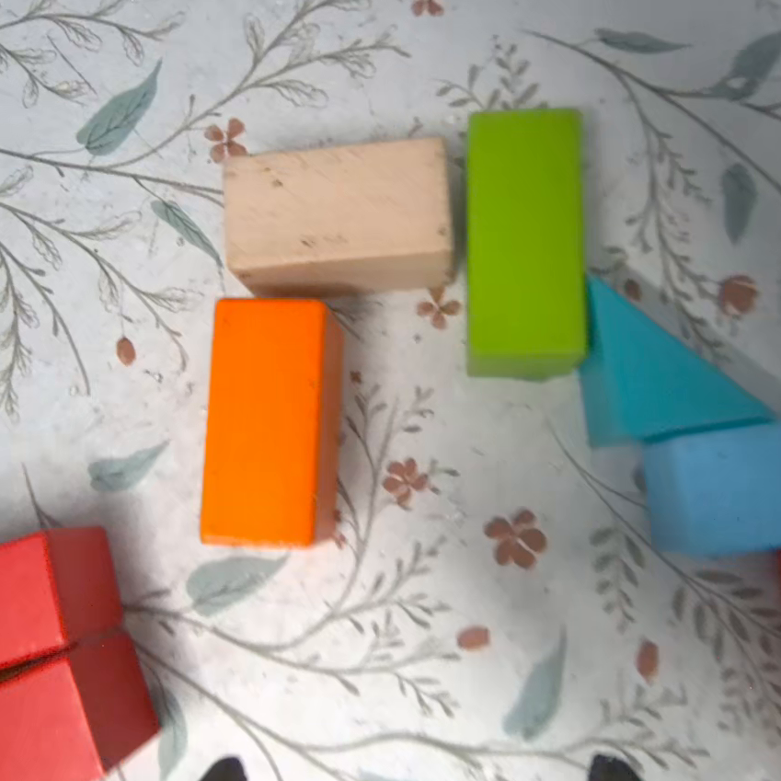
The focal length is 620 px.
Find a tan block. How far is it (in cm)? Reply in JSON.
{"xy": [337, 213], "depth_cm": 16.1}
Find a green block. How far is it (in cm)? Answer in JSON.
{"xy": [523, 242], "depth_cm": 15.7}
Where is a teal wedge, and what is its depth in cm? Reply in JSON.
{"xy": [650, 381], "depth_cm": 15.3}
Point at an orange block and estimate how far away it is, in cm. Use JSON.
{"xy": [273, 420], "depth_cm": 15.6}
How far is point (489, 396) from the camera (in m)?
0.184
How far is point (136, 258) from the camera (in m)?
0.192
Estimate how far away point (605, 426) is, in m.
0.163
